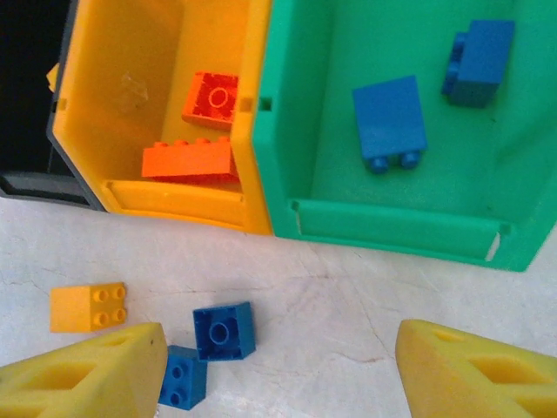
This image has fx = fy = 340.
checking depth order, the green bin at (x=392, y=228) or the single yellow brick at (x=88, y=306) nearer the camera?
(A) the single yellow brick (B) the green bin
(B) the green bin
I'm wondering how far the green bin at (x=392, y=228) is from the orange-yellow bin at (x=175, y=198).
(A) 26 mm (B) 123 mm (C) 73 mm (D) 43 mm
(B) 123 mm
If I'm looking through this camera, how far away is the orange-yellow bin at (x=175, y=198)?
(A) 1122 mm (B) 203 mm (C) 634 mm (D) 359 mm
(B) 203 mm
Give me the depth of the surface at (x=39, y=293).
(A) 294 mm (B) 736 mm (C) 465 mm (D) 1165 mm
(A) 294 mm
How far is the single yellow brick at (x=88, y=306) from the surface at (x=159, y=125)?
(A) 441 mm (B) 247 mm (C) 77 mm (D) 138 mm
(D) 138 mm
